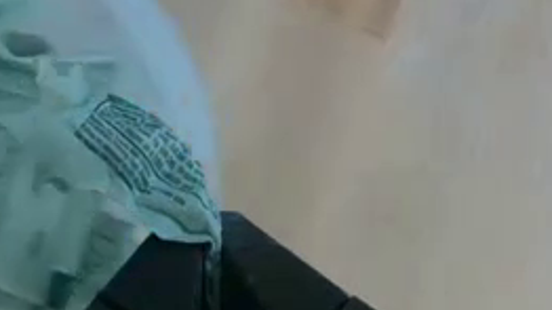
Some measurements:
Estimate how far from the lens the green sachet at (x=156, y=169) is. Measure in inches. 4.2
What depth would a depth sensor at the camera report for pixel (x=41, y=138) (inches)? 4.4
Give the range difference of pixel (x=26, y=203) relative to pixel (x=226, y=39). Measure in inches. -4.2
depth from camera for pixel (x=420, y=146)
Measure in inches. 9.3
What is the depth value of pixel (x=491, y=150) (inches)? 9.6
